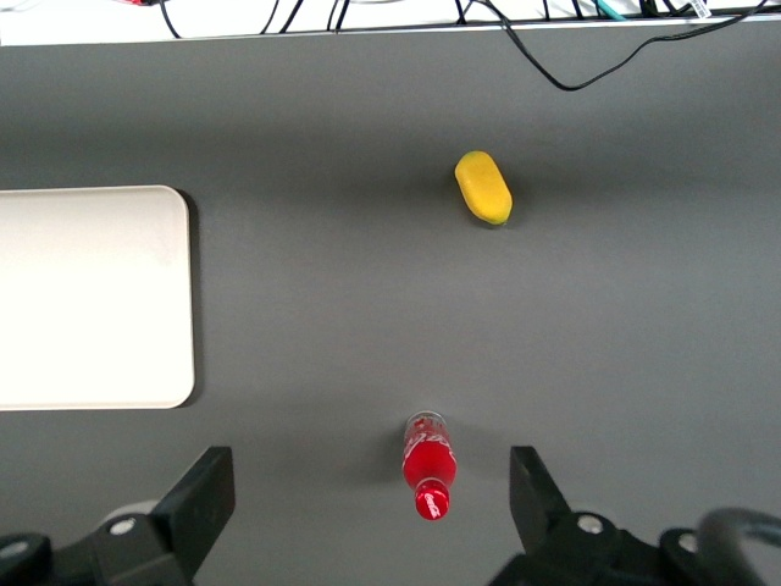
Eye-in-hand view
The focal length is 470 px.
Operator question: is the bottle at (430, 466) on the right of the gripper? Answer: Yes.
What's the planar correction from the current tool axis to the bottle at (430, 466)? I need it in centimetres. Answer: 3.8 to the right, 13.1 down
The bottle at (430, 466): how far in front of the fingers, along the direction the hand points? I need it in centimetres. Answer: 24.2
